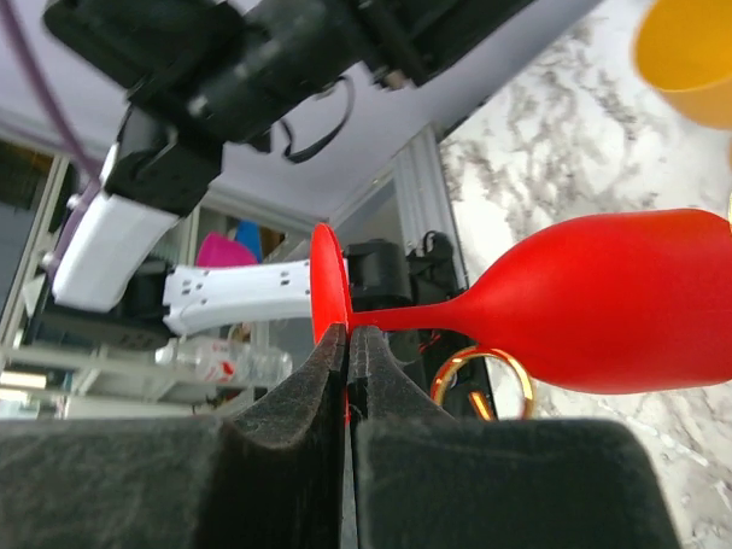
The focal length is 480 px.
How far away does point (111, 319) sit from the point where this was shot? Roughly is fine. around 46 centimetres
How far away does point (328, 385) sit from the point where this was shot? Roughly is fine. around 9 centimetres
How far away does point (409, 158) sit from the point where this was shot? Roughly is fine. around 73 centimetres
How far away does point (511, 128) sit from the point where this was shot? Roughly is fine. around 57 centimetres
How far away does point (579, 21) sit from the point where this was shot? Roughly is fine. around 54 centimetres
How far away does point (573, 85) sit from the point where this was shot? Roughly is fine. around 52 centimetres
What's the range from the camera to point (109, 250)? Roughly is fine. around 39 centimetres
